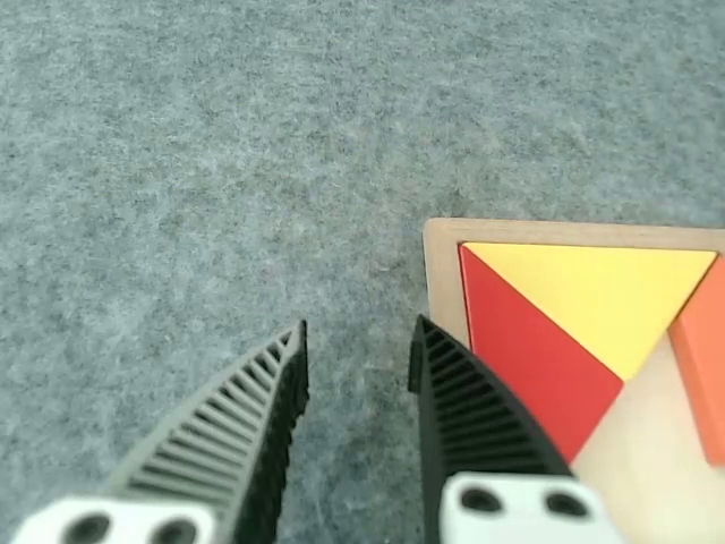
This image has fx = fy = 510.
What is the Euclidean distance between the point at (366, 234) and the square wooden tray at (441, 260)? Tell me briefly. I'd say 1.2 inches.
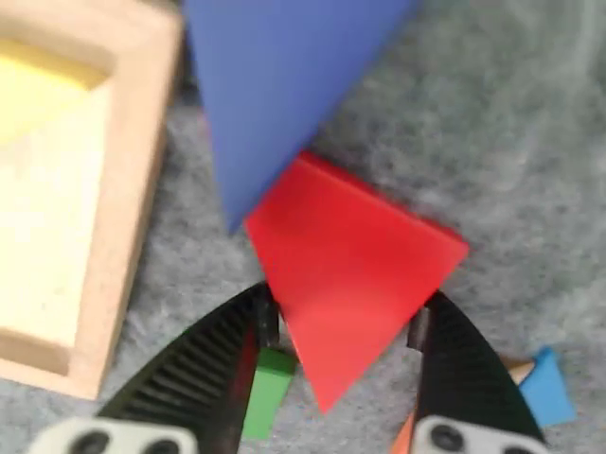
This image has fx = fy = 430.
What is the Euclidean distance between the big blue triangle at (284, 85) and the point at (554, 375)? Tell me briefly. I'd say 4.2 inches.
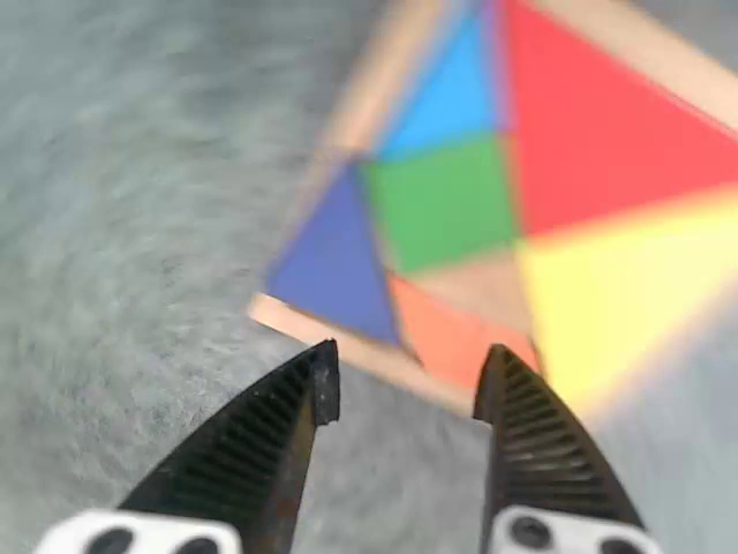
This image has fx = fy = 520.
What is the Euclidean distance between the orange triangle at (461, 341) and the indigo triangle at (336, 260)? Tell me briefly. I'd say 1.8 inches.
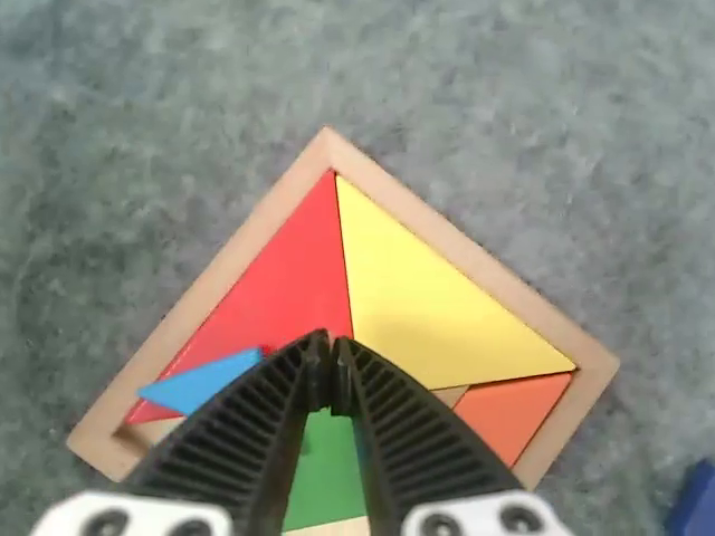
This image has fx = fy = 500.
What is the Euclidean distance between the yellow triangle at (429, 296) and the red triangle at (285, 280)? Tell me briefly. I'd say 1.7 inches.
